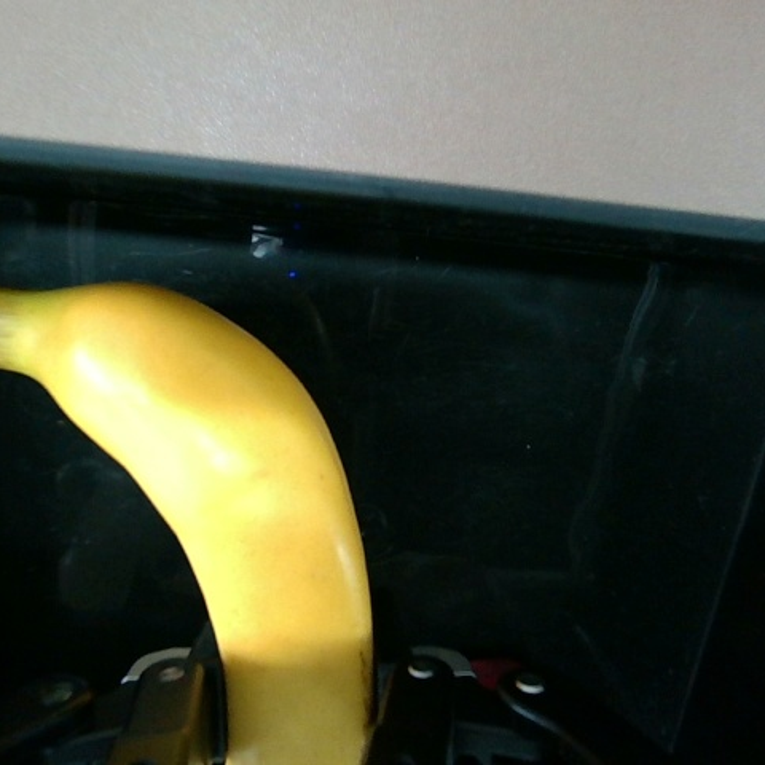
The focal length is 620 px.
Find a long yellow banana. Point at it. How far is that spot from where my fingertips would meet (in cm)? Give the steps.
Where the fingertips would meet: at (308, 622), depth ≈ 16.4 cm
Long yellow banana: at (223, 439), depth ≈ 11.4 cm
Ahead = object depth - fingertip depth = 11.4 - 16.4 = -5.0 cm
Right of the fingertips ≈ -1.3 cm
Down from the fingertips ≈ -5.3 cm
Total distance = √(ahead² + right² + down²) = √((-5.0)² + (-1.3)² + (-5.3)²) = 7.4 cm
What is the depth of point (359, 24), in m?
0.16
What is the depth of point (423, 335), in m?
0.21
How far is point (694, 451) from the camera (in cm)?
22.9
